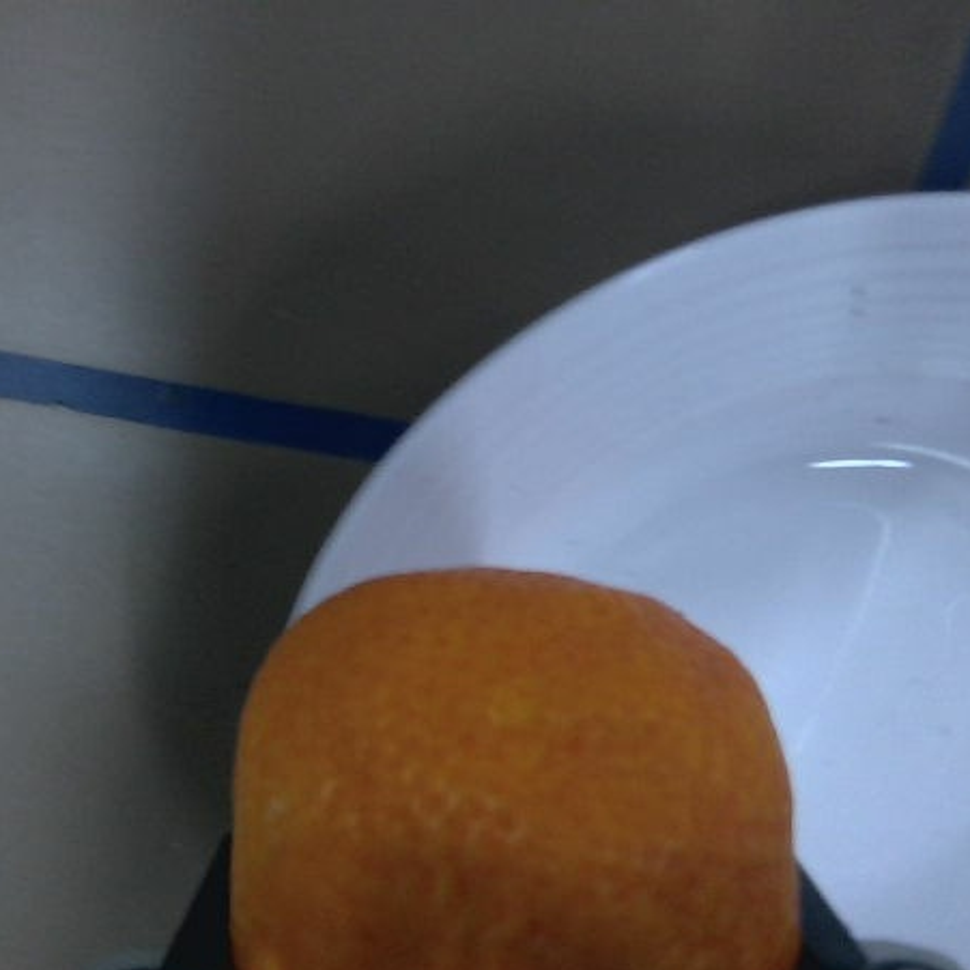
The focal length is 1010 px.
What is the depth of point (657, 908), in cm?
11.6
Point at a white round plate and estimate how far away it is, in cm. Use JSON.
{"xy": [809, 429], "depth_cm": 19.8}
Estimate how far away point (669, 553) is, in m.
0.210
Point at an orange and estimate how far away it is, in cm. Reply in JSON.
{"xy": [515, 816], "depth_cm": 11.8}
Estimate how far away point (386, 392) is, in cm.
21.2
